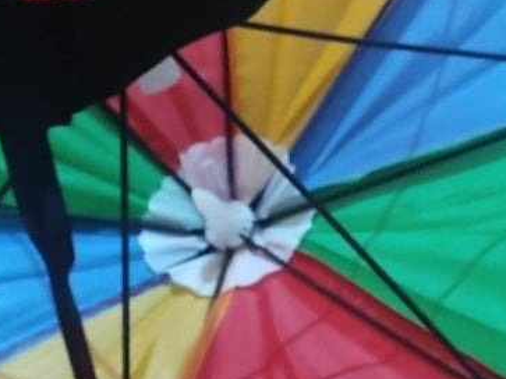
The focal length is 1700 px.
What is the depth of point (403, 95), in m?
0.437
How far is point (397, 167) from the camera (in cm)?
42.9
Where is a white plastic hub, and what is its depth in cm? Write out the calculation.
Pixel: (222, 219)
Endpoints: (147, 265), (287, 180)
Apparent span = √((287 − 147)² + (265 − 180)²) = 164 px
True span ≈ 4.4 cm
Depth = focal length × true span / apparent span = 1700 × 4.4 / 164 = 45.6 cm
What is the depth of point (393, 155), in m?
0.434
